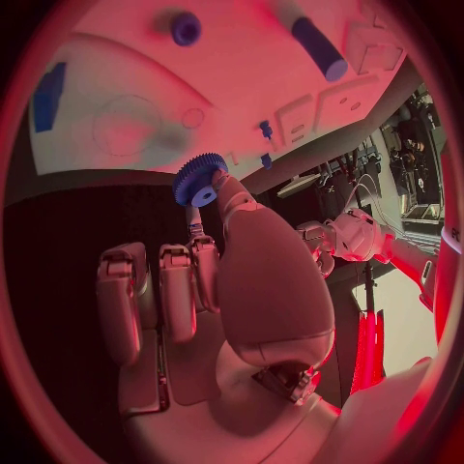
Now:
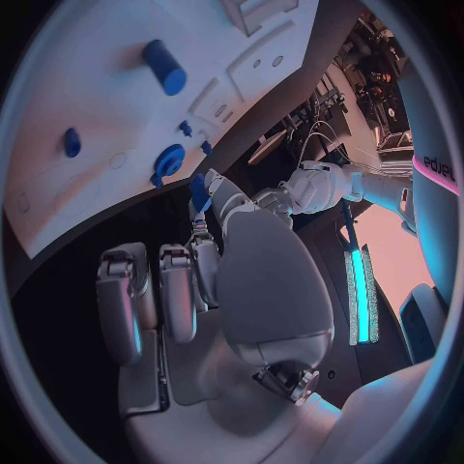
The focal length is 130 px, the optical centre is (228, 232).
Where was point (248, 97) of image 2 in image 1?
[320, 128]
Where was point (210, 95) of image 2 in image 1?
[301, 108]
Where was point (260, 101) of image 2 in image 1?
[322, 136]
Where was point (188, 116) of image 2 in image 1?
[271, 117]
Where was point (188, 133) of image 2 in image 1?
[268, 135]
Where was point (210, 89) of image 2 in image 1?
[303, 102]
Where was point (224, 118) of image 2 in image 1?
[295, 138]
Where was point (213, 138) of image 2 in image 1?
[276, 153]
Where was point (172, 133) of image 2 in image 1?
[251, 126]
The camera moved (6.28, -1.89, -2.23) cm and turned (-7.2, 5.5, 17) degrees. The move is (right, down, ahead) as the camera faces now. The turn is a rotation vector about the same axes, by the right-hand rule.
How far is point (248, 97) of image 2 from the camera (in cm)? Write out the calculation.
Match in image 1: (320, 128)
Lens distortion: too large to triangulate
Estimated depth ≈ 19.2 cm
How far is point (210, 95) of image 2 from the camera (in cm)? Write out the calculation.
Match in image 1: (301, 108)
Lens distortion: too large to triangulate
Estimated depth ≈ 13.4 cm
